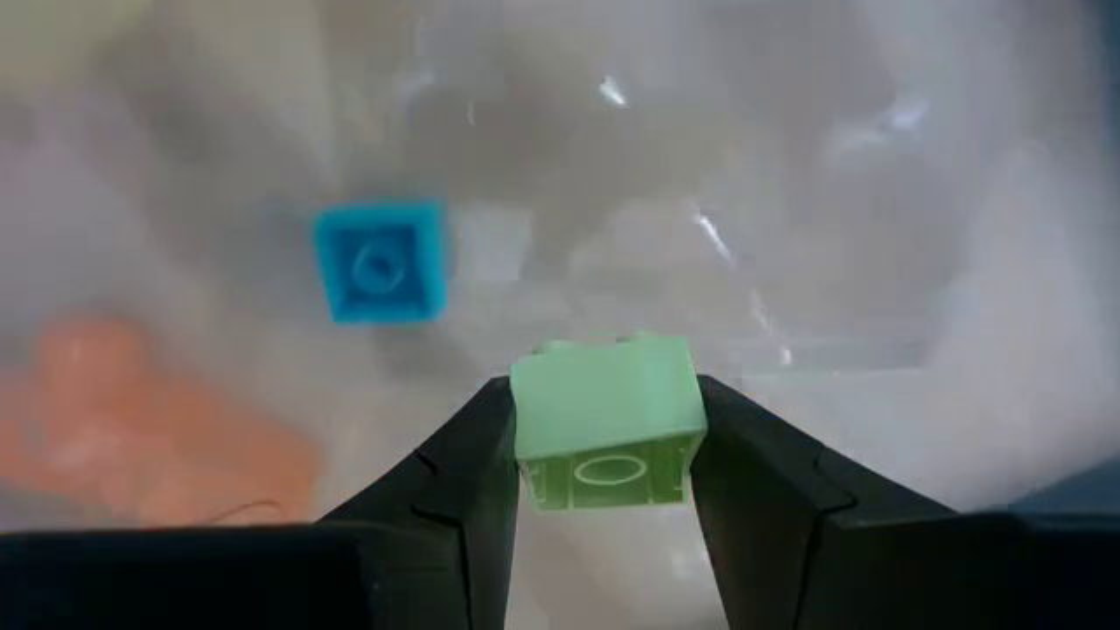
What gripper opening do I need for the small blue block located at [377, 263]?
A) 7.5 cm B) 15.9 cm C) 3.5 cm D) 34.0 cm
C)
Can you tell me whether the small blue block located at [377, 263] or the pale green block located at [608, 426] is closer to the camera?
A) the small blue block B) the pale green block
B)
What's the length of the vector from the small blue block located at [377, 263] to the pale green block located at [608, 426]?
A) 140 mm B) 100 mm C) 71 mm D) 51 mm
B)
